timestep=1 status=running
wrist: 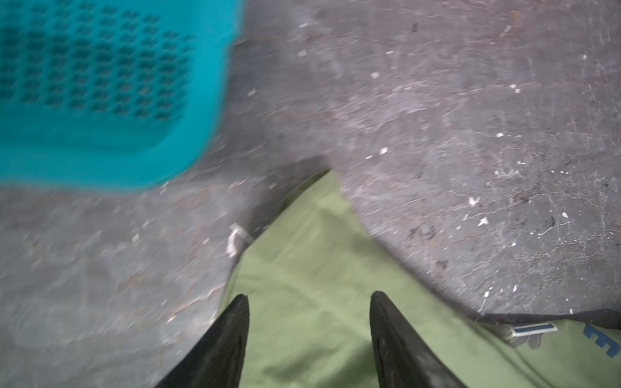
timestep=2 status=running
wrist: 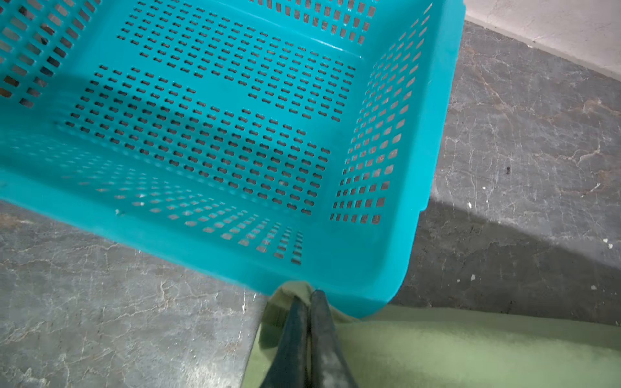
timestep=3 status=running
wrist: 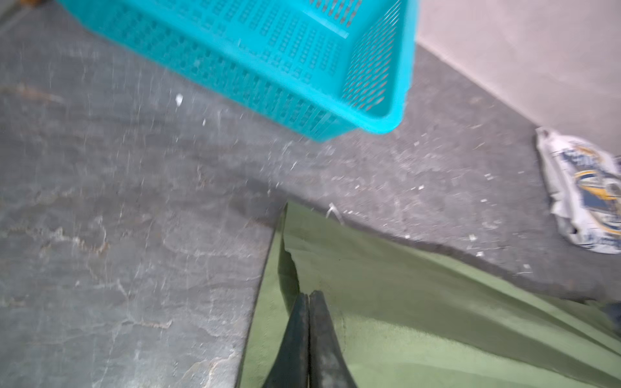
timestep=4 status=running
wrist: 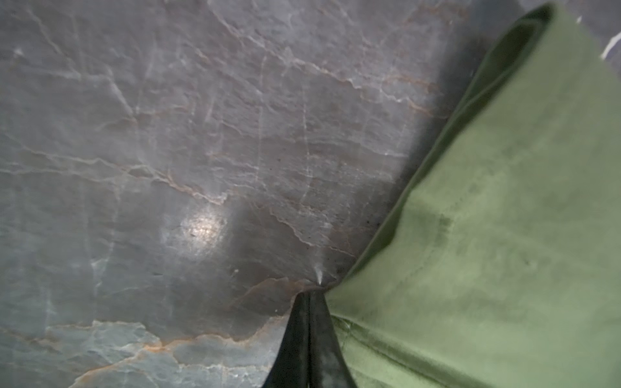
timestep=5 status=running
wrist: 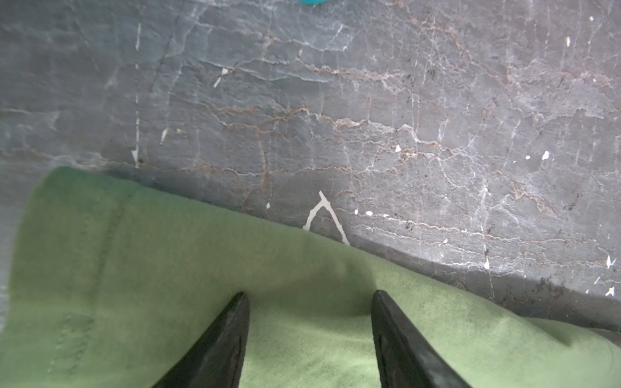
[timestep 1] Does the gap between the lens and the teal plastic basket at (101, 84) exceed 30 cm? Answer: no
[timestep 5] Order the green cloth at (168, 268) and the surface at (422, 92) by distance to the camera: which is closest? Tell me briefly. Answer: It's the green cloth at (168, 268).
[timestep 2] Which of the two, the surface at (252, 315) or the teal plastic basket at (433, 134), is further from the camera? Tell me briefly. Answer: the surface at (252, 315)
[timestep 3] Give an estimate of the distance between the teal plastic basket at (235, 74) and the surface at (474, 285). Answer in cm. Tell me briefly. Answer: Straight line: 35.8 cm.
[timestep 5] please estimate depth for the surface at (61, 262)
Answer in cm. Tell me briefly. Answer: I'd say 7.4 cm.
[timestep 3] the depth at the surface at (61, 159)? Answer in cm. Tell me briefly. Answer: 18.7 cm.
